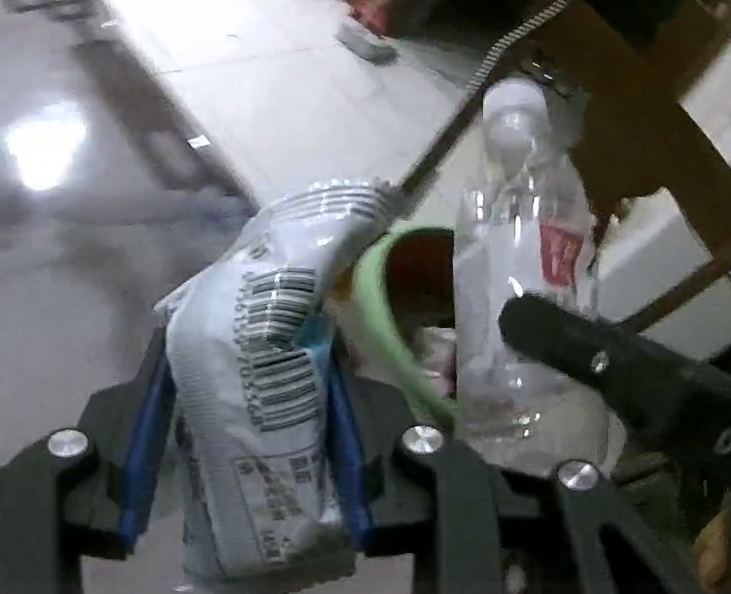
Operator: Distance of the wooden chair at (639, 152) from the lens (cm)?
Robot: 57.0 cm.
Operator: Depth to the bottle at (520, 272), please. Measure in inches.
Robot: 7.0 in.
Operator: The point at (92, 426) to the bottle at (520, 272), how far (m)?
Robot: 0.142 m.
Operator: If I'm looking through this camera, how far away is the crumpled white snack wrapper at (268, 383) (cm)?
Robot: 9.6 cm.
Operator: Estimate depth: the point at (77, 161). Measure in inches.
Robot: 12.4 in.
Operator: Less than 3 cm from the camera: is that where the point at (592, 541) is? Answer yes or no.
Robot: No.
